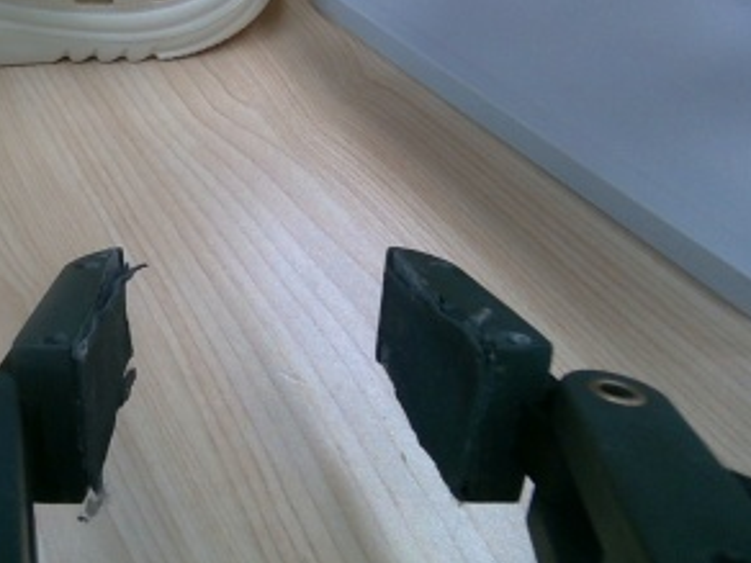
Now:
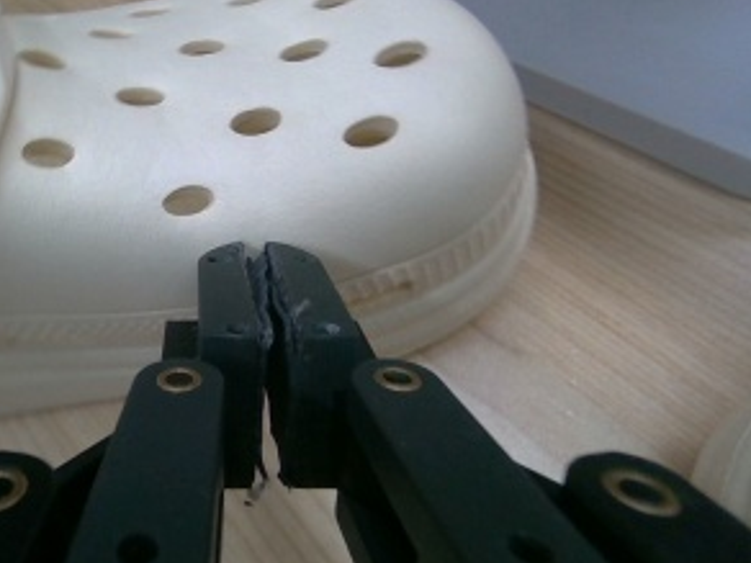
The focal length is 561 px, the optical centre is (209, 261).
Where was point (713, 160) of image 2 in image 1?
[732, 282]
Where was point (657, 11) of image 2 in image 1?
[716, 132]
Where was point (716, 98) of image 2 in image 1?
[749, 226]
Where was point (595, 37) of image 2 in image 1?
[651, 146]
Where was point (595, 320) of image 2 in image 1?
hidden
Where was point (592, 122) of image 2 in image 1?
[631, 223]
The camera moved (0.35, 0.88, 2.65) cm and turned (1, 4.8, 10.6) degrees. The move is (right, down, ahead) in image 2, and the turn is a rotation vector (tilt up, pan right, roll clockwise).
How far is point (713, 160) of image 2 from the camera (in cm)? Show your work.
Match in image 1: (732, 282)
Lens distortion: small
Corrected for the turn = (732, 282) rotated by (-1, -4.8, -10.6) degrees = (647, 204)
Parallax in x = 647 − 713 = -66 px
Pixels from centre = 647 − 209 = 438 px
Depth = (focal length × move right − pixels from centre × move ahead) ÷ parallax = (561 × 0.35 − 438 × 2.65) ÷ (-66) = (196.35 − 1160.7) ÷ (-66) = -964.35 ÷ (-66) = 14.6 cm
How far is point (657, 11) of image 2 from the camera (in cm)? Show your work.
Match in image 1: (716, 132)
Lens distortion: small
Corrected for the turn = (716, 132) rotated by (-1, -4.8, -10.6) degrees = (606, 70)
Parallax in y = 70 − 11 = 59 px
Pixels from centre = 70 − 261 = -191 px
Depth = (focal length × move down − pixels from centre × move ahead) ÷ parallax = (561 × 0.88 − (-191) × 2.65) ÷ 59 = (493.68 − (-506.15)) ÷ 59 = 999.83 ÷ 59 = 16.9 cm
